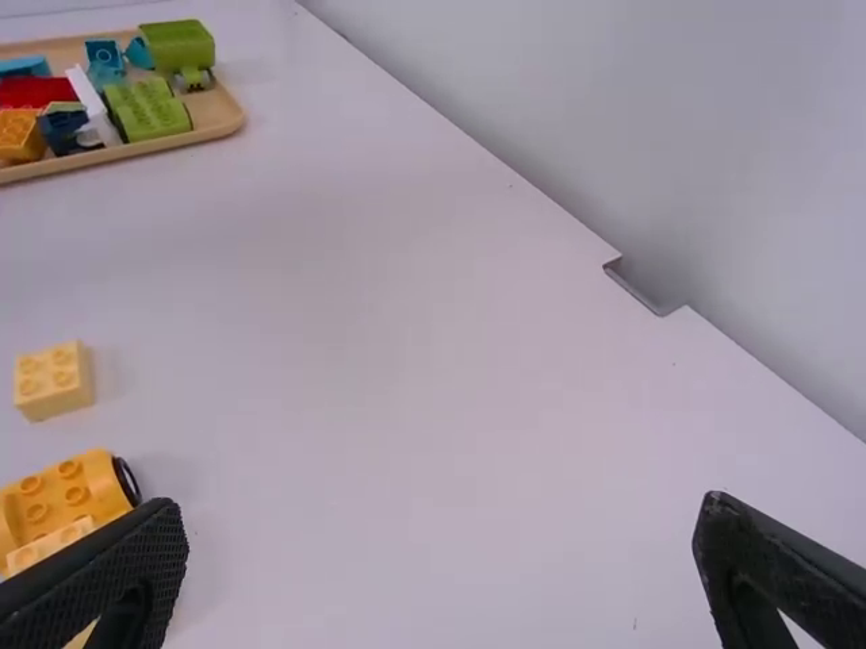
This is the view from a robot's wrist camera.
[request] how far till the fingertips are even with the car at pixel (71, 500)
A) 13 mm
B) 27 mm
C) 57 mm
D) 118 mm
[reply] D)
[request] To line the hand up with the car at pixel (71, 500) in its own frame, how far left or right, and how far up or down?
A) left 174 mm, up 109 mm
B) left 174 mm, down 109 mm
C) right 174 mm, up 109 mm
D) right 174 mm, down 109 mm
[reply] B)
